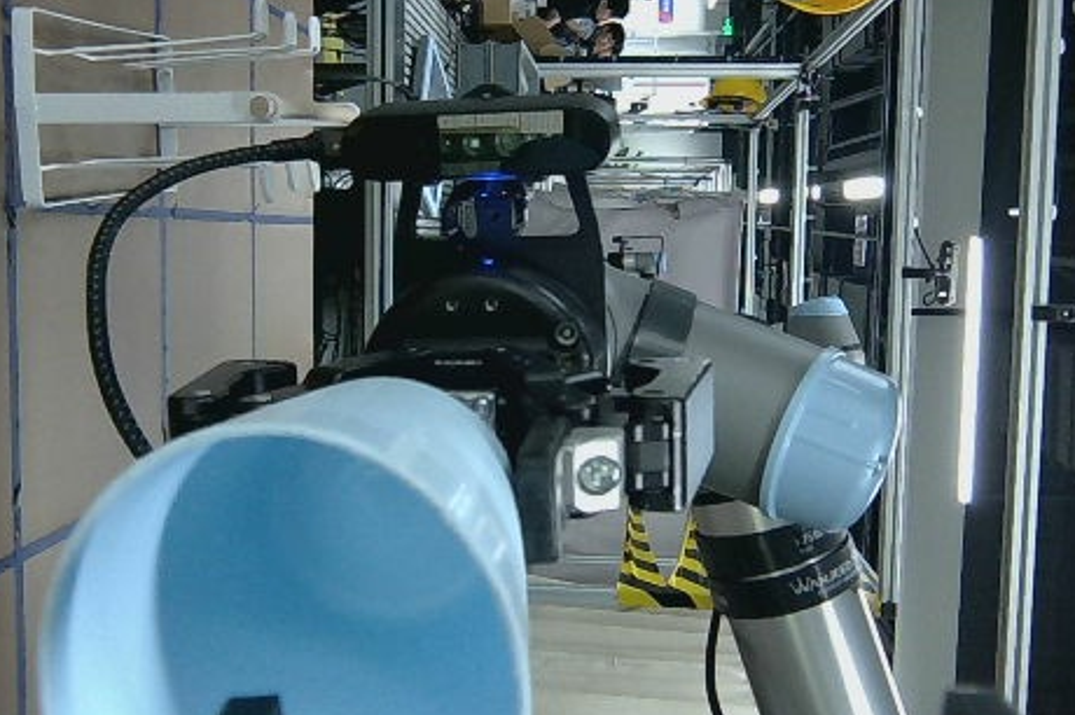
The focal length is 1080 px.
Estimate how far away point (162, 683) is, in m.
0.19
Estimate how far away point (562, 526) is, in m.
0.22
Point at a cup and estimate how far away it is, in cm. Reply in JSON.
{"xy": [283, 618], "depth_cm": 21.8}
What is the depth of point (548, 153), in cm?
32.8
